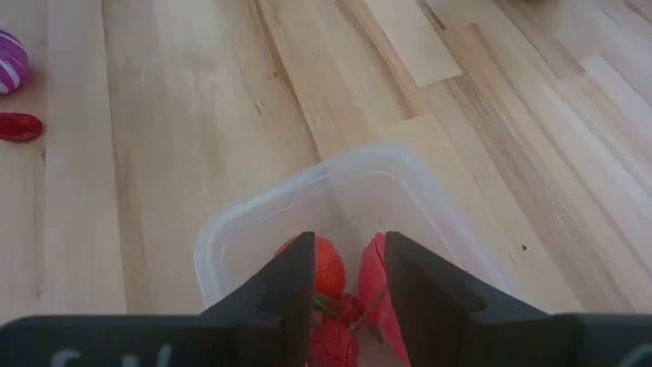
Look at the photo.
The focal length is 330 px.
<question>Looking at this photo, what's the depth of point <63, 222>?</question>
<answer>roughly 212 mm</answer>
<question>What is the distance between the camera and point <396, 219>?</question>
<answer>roughly 211 mm</answer>
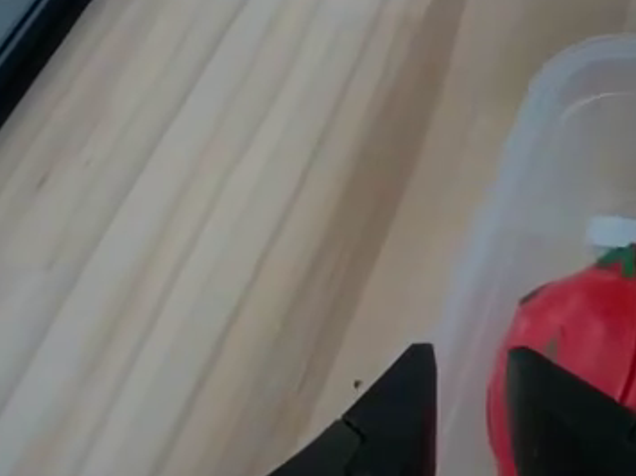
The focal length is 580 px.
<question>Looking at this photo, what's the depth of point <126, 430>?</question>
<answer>roughly 242 mm</answer>
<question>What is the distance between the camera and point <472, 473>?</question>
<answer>roughly 176 mm</answer>
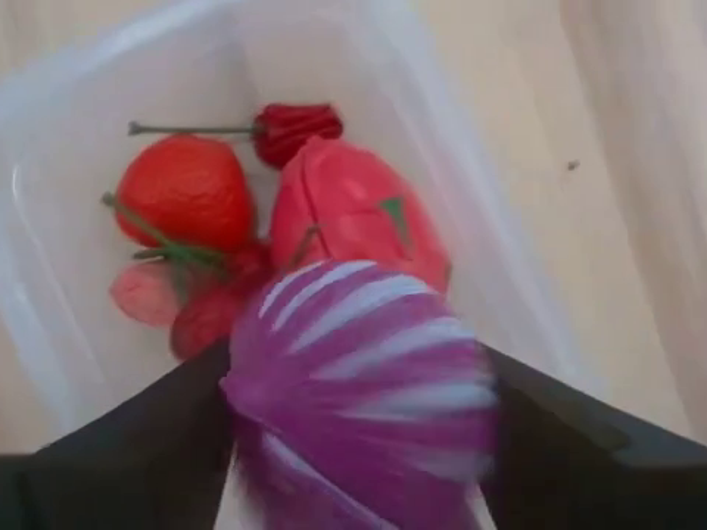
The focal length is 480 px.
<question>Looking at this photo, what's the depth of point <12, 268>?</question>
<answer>roughly 156 mm</answer>
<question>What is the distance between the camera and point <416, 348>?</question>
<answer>roughly 74 mm</answer>
